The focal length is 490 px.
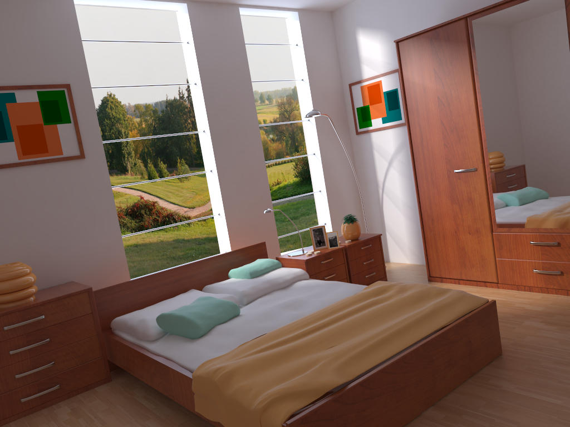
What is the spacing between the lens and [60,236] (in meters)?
3.35

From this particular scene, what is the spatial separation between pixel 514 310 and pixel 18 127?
3.42 meters

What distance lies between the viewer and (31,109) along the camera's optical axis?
10.6 feet

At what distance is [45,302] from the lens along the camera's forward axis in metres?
2.90

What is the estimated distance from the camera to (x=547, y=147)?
3.20 meters

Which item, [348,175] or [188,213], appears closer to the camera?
[348,175]

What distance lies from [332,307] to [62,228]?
1924 mm

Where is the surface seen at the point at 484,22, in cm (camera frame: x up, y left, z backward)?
(130, -136, -336)

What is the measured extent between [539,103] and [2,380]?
11.9ft

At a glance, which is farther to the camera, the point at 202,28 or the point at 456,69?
the point at 202,28

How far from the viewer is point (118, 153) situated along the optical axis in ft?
18.7

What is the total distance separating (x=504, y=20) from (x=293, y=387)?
2.76m

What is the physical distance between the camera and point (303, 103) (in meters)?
4.90

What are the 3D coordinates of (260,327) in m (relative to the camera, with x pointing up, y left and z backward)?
(-0.63, 0.14, -2.72)

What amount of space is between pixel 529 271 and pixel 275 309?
6.06ft

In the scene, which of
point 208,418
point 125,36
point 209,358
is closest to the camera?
point 208,418

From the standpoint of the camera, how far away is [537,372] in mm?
2368

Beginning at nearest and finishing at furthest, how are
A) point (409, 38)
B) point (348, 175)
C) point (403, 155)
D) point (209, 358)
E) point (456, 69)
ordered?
point (209, 358), point (456, 69), point (409, 38), point (403, 155), point (348, 175)

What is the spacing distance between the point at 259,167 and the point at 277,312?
178 cm

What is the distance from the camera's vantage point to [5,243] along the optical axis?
3141 millimetres

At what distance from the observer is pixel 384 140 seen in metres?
4.79

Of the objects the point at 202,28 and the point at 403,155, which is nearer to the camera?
the point at 202,28

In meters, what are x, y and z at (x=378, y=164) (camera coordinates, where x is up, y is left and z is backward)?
(0.48, -0.93, -4.91)
